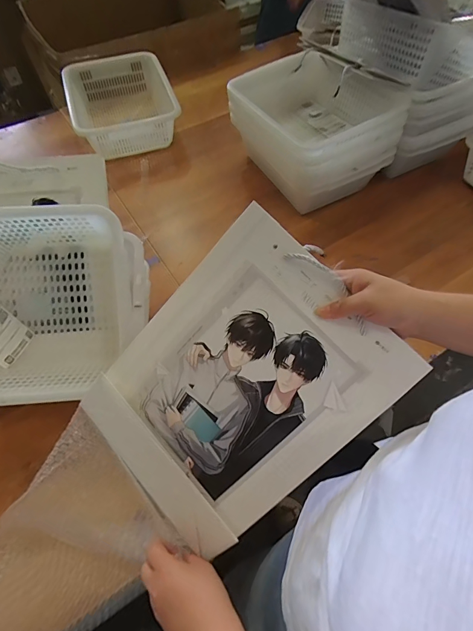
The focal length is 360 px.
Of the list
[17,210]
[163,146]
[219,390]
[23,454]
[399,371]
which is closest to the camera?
[399,371]

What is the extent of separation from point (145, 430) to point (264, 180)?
2.280ft

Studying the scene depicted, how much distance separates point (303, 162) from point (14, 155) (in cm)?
85.9

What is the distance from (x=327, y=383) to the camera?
0.39 meters

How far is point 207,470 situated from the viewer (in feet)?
1.42

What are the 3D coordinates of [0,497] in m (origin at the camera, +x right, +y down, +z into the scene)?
(-0.364, 0.280, 0.556)

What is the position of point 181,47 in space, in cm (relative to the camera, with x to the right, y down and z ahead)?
(-17.1, -83.9, 113.0)

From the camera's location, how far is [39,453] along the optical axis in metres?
0.59

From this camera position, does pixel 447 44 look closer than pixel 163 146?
Yes

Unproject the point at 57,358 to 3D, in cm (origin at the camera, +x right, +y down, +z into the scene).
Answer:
(-28.9, 6.9, 58.3)

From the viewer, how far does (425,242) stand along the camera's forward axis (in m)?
0.83

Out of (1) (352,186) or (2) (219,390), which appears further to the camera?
(1) (352,186)

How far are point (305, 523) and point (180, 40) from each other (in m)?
1.31

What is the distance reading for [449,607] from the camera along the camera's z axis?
0.17 metres

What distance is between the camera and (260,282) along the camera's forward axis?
414mm

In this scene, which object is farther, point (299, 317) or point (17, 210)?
point (17, 210)

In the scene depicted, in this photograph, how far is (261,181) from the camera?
912 mm

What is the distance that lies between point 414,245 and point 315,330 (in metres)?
0.57

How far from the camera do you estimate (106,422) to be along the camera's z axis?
46.9 cm

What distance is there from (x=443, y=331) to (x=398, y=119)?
58.2 centimetres

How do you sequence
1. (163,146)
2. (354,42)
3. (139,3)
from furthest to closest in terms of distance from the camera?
(139,3) → (163,146) → (354,42)

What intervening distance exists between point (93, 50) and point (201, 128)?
1.414 ft

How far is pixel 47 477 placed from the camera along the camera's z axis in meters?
0.46
